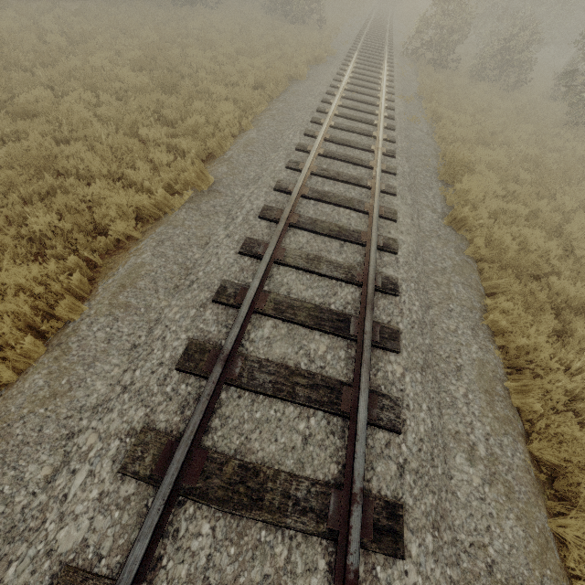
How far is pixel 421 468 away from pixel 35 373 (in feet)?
13.6

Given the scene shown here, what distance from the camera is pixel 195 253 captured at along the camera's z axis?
15.0ft

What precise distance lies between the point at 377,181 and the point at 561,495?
5689 mm

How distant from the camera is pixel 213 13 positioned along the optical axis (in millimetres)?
19469

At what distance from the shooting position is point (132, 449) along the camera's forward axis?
260 centimetres

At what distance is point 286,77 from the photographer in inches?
466

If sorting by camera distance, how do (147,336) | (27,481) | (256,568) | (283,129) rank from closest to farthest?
(256,568) → (27,481) → (147,336) → (283,129)

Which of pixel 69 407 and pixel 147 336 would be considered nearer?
pixel 69 407

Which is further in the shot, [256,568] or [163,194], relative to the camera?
[163,194]

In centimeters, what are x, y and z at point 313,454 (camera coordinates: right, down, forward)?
(20, 157, 284)

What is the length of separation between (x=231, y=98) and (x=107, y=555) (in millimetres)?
11634

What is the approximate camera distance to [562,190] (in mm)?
8539

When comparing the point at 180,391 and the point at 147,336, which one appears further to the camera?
the point at 147,336

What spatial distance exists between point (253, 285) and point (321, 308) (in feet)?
3.14

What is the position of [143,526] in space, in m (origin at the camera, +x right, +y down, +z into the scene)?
(-1.10, 1.72, 2.15)

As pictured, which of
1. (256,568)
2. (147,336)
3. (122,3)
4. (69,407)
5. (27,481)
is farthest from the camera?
(122,3)

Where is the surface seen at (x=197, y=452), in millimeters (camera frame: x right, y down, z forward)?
(-858, 1447, 2654)

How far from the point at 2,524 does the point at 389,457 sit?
11.0 ft

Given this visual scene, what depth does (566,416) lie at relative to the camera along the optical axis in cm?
416

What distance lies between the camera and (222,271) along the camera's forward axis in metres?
4.20

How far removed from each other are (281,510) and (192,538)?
72cm

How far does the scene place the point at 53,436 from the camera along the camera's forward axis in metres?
2.75

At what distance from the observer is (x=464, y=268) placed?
539 cm
